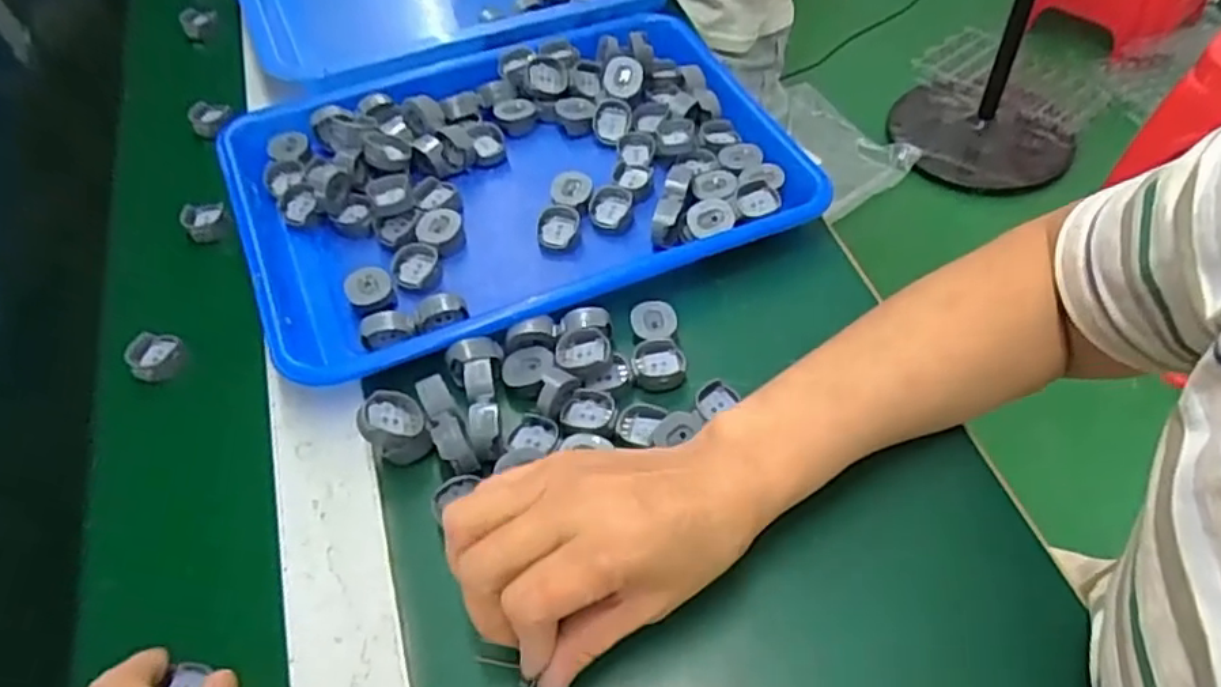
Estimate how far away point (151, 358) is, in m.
0.43
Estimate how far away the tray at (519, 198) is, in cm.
49.1
